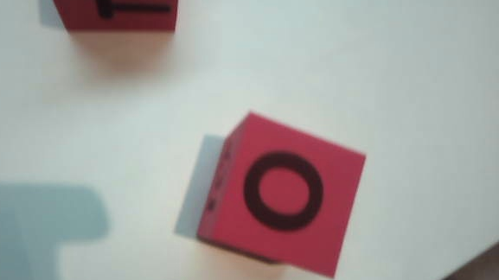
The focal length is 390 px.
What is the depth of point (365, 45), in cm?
21.2
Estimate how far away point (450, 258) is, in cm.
21.5
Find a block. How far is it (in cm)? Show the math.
Location: (280, 198)
Opposite edges: (264, 259), (302, 132)
Apparent size = √((302 - 264)² + (259 - 132)²) = 133 px
Real size ≈ 5.0 cm
Distance = focal length × real size / apparent size = 390 × 5.0 / 133 = 14.7 cm
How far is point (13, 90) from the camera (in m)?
0.178
